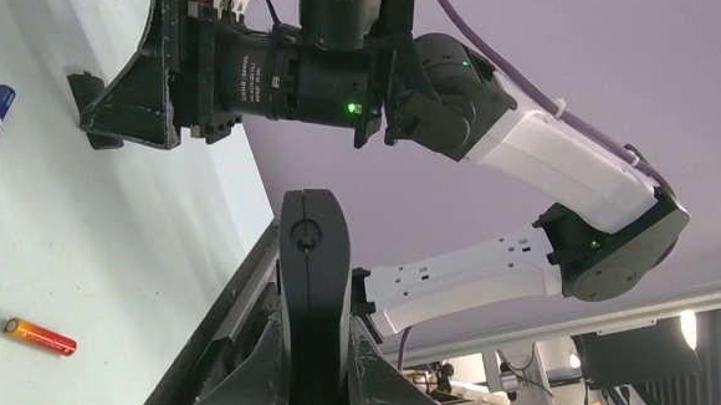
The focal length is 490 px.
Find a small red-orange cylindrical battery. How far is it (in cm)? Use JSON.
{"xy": [18, 328], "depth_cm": 25.4}
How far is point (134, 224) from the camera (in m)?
0.40
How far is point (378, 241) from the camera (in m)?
0.87
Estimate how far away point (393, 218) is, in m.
0.85
